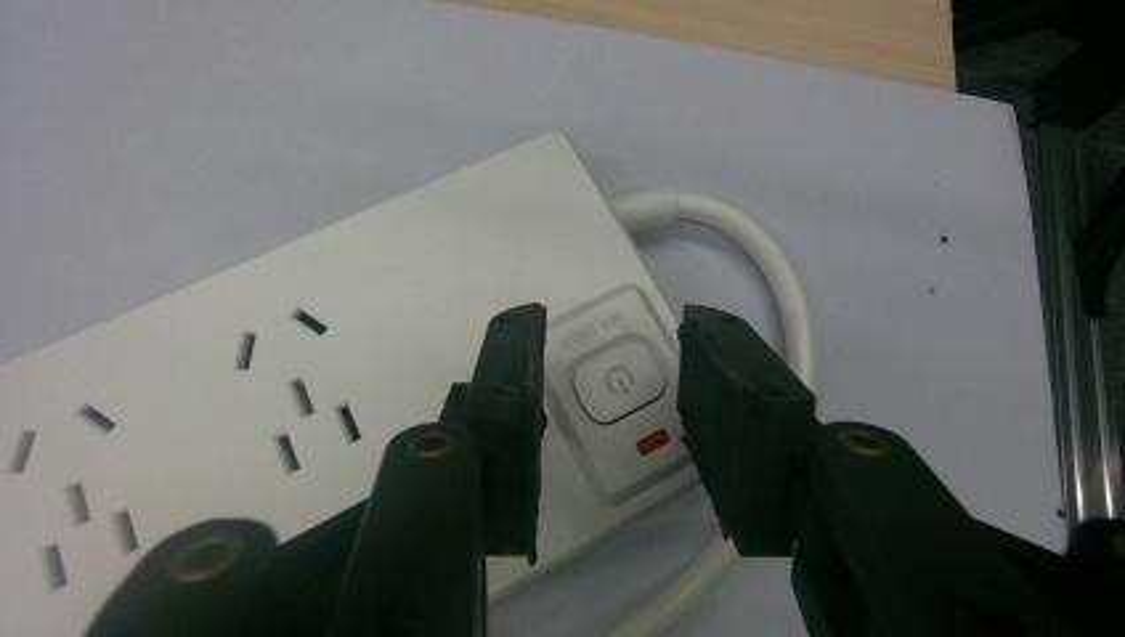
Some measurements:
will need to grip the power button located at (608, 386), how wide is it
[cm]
approx. 1.3 cm

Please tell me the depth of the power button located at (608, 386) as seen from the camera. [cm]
approx. 11.5 cm

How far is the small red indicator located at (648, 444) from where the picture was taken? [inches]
approx. 4.4 in

